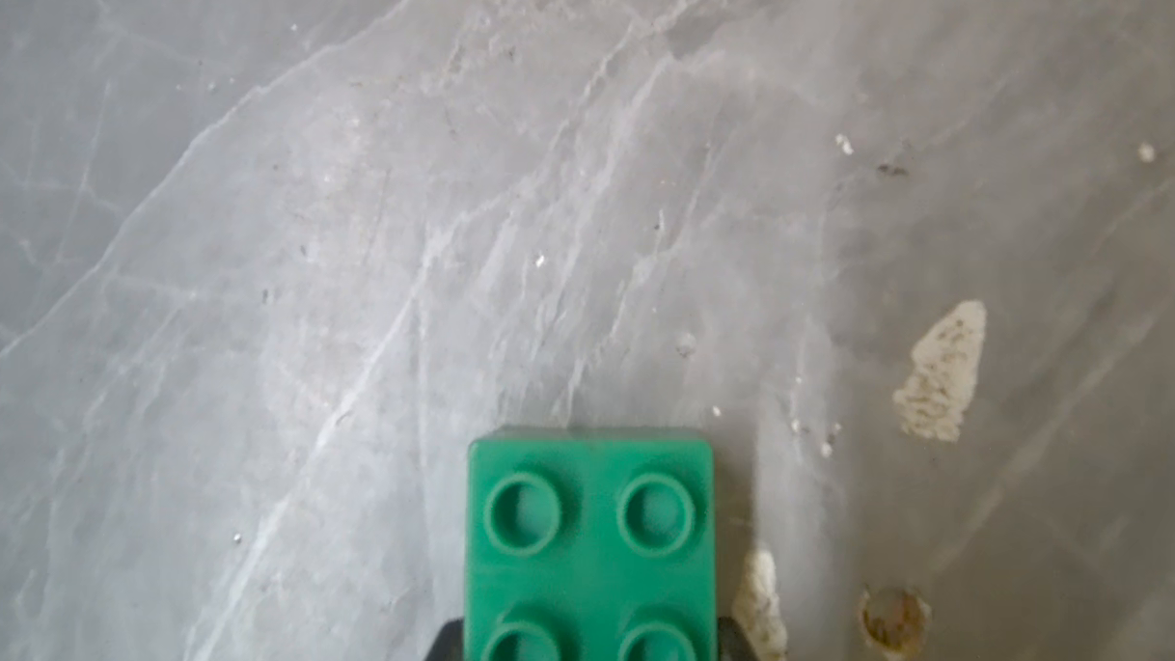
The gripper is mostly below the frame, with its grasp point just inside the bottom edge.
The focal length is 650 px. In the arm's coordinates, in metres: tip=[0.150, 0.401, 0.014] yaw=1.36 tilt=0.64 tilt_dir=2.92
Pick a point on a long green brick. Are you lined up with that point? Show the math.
Long green brick: pixel (587, 537)
Where the gripper would land, going straight down: (583, 659)
Gap right in the image ~ 0.001 m
Gap up in the image ~ 0.019 m
Image right, in the arm's axes = (cos(yaw), sin(yaw)) = (cos(1.36), sin(1.36)) = (0.209, 0.978)
Image up, in the arm's axes = (-sin(yaw), cos(yaw)) = (-0.978, 0.209)
Move = gap right * image right + gap up * image up = 0.001 * (0.209, 0.978) + 0.019 * (-0.978, 0.209) = (-0.018, 0.005) m
Goal = tip + move = (0.150, 0.401) + (-0.018, 0.005) = (0.132, 0.406) m
Length of the move = sqrt((-0.018)**2 + 0.005**2) = 0.019 m
Lined up (within 0.02 m)? 0.019 < 0.02, so yes
